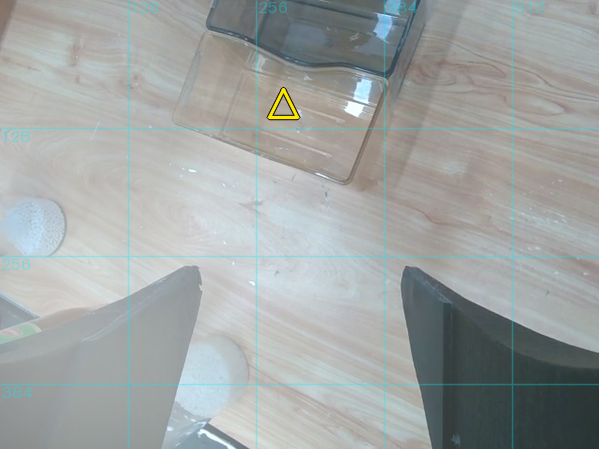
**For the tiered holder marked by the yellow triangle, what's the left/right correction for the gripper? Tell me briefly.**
Roughly 0.025 m left for the tiered holder marked by the yellow triangle.

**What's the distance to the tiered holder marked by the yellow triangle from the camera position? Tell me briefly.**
Approximately 0.371 m.

